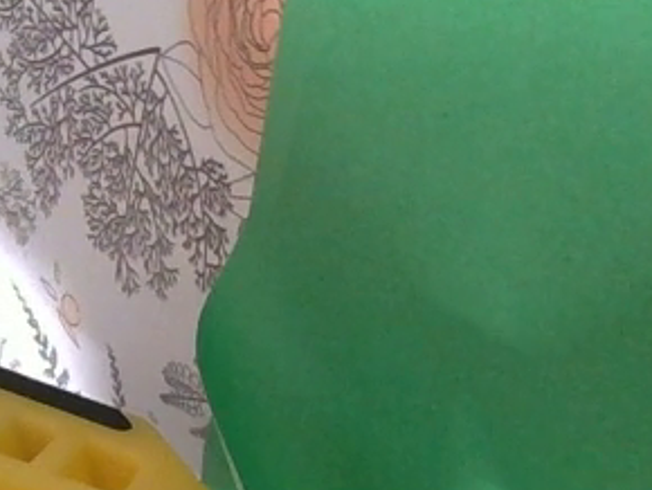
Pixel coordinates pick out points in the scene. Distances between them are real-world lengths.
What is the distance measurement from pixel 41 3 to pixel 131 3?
1.26 inches

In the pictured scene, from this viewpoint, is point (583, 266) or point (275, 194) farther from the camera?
point (275, 194)

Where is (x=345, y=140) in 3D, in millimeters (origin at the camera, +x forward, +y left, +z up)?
(120, -2, 14)

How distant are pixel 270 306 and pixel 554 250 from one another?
53 mm

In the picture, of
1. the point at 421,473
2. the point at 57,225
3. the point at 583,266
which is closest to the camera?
the point at 583,266

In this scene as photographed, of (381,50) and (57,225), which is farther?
(57,225)

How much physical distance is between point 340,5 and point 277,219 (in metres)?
0.033

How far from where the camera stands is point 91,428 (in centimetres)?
12.8

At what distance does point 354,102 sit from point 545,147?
0.097ft

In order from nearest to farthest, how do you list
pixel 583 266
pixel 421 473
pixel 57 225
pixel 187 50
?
pixel 583 266, pixel 421 473, pixel 187 50, pixel 57 225

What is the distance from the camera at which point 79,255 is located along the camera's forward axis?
0.182 metres

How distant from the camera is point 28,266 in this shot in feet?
0.663

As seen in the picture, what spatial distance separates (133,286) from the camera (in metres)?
0.169

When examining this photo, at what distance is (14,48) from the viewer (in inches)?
7.31

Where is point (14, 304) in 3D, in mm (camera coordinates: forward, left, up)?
(212, 76, -15)

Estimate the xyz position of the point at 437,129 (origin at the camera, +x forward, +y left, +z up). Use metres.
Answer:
(0.109, -0.013, 0.014)

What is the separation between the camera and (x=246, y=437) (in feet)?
0.491

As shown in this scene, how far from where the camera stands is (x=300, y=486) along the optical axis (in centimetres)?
14.1

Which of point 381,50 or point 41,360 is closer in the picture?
point 381,50

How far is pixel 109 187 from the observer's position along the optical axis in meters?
0.169

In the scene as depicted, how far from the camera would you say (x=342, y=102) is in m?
0.119

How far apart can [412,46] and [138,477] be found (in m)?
0.068

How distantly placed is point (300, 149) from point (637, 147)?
0.051 m
